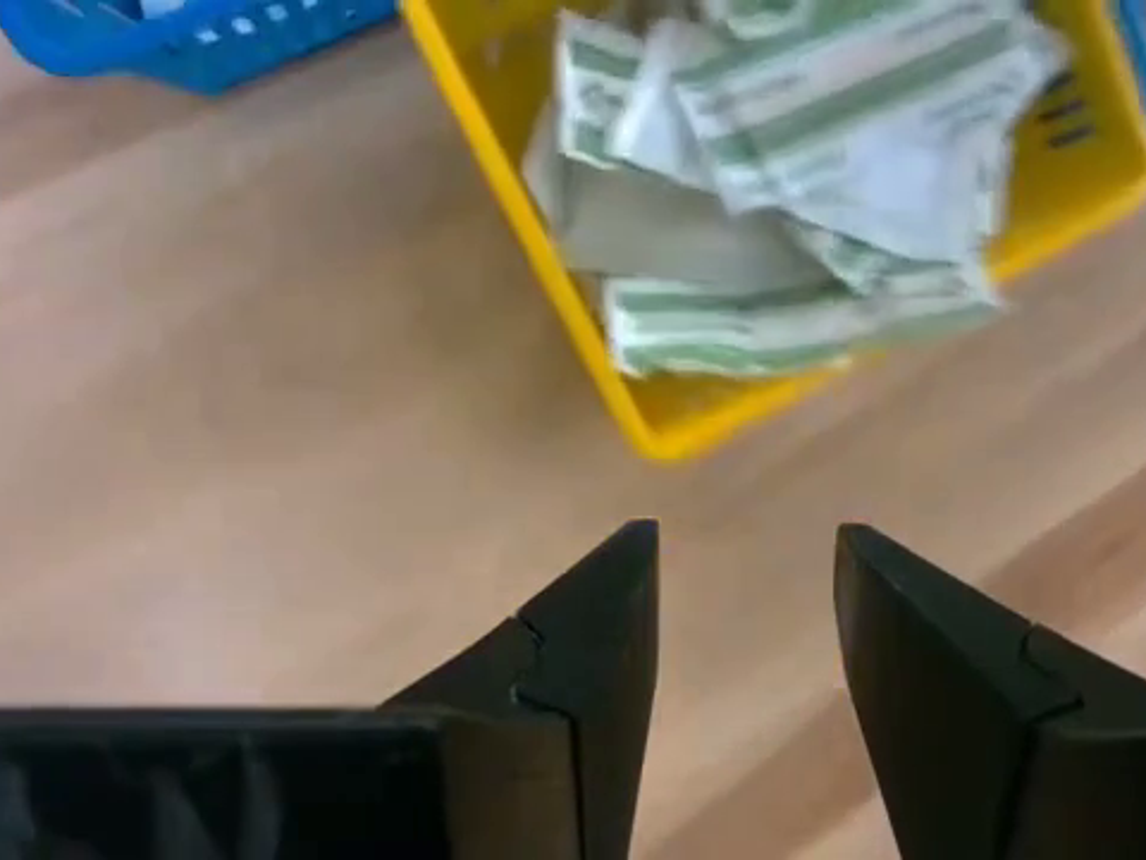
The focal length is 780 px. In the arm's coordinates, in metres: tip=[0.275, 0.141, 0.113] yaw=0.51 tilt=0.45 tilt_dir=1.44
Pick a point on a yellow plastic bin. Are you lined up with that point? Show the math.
Yellow plastic bin: pixel (705, 407)
Going straight down, the gripper lands at: (611, 507)
Gap right in the picture: about 0.011 m
Gap up in the picture: about 0.026 m
Picture right, in the arm's axes = (cos(yaw), sin(yaw)) = (cos(0.51), sin(0.51)) = (0.873, 0.488)
Picture up, in the arm's axes = (-sin(yaw), cos(yaw)) = (-0.488, 0.873)
Move = gap right * picture right + gap up * picture up = 0.011 * (0.873, 0.488) + 0.026 * (-0.488, 0.873) = (-0.003, 0.028) m
New position = tip + move = (0.275, 0.141) + (-0.003, 0.028) = (0.272, 0.169) m
Length of the move = sqrt((-0.003)^2 + 0.028^2) = 0.028 m
Lined up (within 0.02 m)? 0.028 >= 0.02, so no
